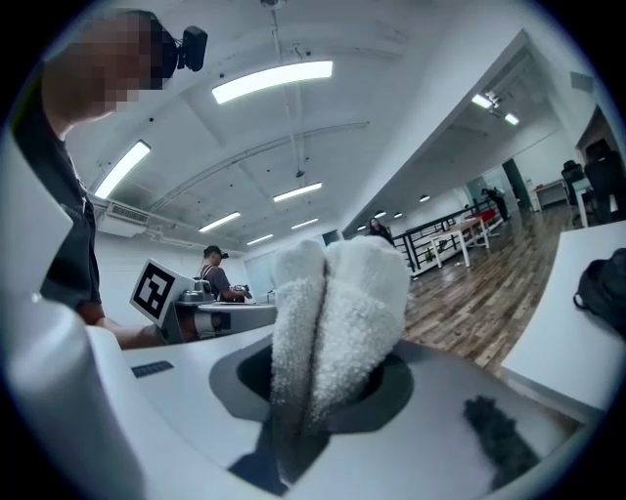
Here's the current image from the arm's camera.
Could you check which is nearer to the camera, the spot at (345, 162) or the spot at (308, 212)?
the spot at (345, 162)
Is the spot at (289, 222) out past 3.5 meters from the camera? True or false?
true
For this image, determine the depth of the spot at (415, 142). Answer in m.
~1.68 meters
